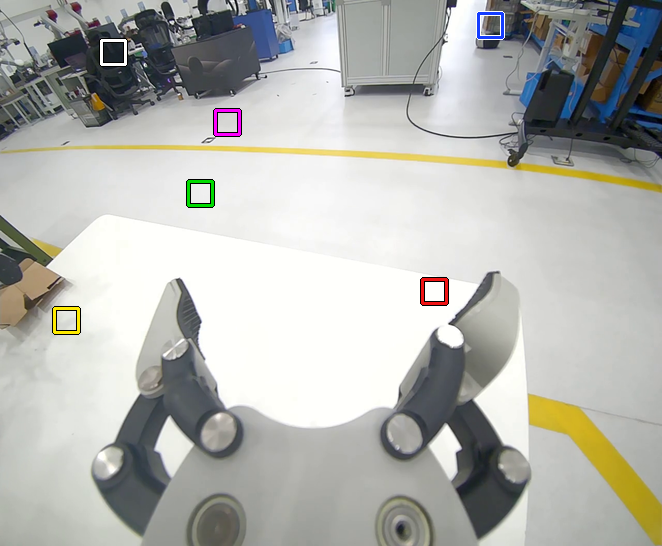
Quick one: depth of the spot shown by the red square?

Roughly 0.40 m

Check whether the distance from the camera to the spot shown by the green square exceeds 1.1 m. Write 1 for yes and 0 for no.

1

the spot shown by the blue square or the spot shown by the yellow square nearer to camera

The spot shown by the yellow square

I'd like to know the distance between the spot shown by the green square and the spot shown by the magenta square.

Roughly 1.16 m

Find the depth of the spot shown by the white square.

Roughly 2.60 m

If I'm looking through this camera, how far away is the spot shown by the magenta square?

Roughly 2.40 m

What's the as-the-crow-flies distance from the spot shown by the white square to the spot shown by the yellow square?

Roughly 3.83 m

